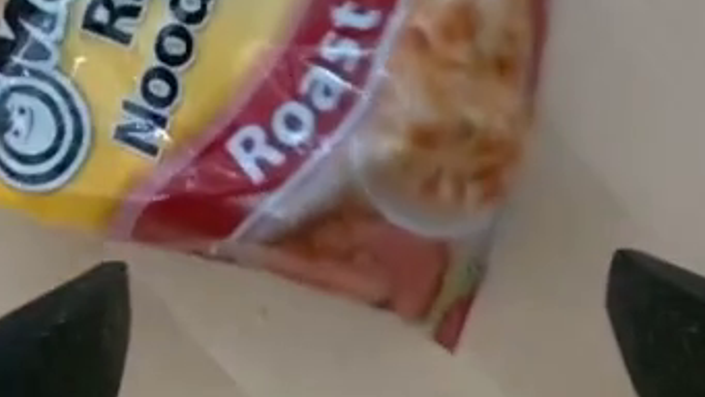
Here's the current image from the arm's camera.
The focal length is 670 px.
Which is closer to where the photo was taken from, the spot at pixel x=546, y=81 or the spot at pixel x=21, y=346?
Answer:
the spot at pixel x=21, y=346
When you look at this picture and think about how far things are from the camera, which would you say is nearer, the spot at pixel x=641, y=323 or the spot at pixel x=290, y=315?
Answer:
the spot at pixel x=641, y=323
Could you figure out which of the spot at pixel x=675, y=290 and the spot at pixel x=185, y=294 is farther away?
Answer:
the spot at pixel x=185, y=294
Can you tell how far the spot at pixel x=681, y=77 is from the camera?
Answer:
around 0.147 m
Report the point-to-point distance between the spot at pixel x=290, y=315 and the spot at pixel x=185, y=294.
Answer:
around 0.025 m
